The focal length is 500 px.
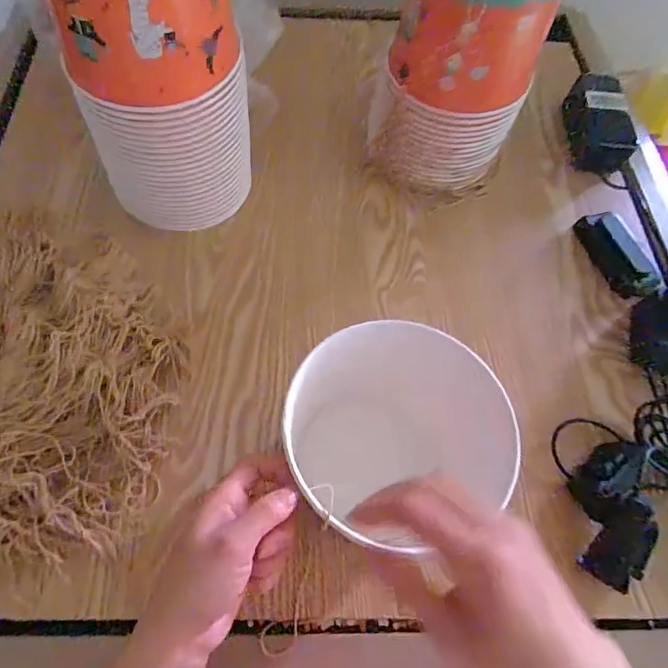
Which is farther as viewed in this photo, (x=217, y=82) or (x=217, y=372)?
(x=217, y=372)

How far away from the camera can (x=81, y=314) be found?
17.39 inches

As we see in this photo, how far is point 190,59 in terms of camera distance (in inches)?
14.99

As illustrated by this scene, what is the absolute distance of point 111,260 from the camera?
512mm

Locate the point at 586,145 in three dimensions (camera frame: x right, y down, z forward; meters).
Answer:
(0.319, -0.241, 0.650)

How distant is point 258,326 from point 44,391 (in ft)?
0.687

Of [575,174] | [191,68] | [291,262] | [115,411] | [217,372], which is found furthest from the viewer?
[575,174]

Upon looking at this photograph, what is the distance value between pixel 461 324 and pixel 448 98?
9.25 inches

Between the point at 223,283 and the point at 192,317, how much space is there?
0.176ft

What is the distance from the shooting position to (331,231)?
22.26 inches

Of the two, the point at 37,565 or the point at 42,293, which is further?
the point at 42,293

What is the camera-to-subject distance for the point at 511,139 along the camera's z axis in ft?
2.121

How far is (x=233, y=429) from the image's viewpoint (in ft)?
1.570

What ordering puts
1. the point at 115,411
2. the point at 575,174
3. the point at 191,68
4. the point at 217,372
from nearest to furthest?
1. the point at 191,68
2. the point at 115,411
3. the point at 217,372
4. the point at 575,174

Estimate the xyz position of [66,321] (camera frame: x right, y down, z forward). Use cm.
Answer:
(-24.7, -1.2, 43.7)

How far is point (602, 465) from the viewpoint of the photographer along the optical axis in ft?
1.558

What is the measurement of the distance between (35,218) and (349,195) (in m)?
0.366

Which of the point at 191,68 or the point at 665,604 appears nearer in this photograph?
the point at 191,68

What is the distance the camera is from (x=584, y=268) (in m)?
0.592

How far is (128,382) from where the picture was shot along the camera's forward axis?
1.462 ft

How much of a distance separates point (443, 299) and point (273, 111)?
0.325 meters

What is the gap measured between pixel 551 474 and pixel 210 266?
0.399 meters

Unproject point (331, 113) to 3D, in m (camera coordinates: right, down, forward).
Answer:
(-0.005, -0.283, 0.621)
